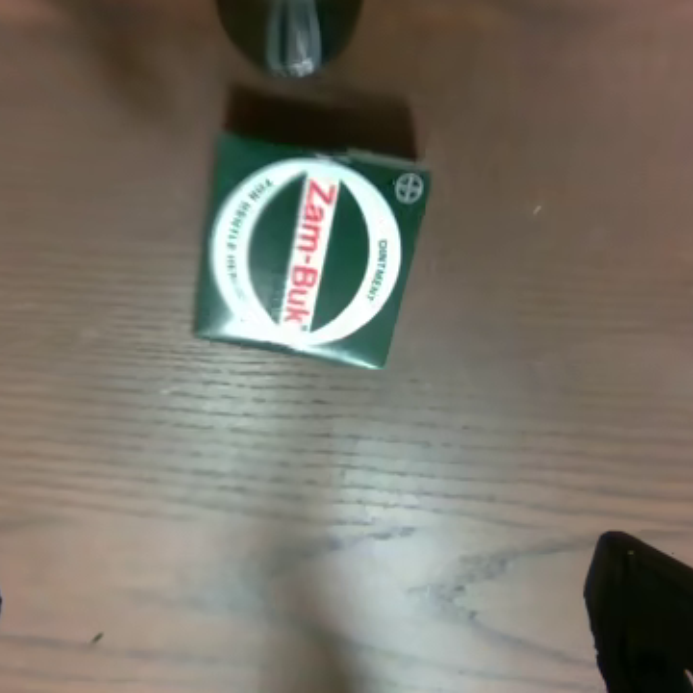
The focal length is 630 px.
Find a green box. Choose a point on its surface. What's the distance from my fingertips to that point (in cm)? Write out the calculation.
Where the fingertips would meet: at (270, 568), depth ≈ 9.5 cm
Green box: at (310, 245), depth ≈ 18.3 cm
Forward = object depth − fingertip depth = 18.3 − 9.5 = 8.8 cm
Right of the fingertips ≈ 1.1 cm
Down from the fingertips ≈ -6.4 cm
Distance = √(forward² + right² + down²) = √(8.8² + 1.1² + (-6.4)²) = 10.9 cm
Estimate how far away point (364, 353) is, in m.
0.196
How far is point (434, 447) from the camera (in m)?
0.235
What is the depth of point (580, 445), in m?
0.234
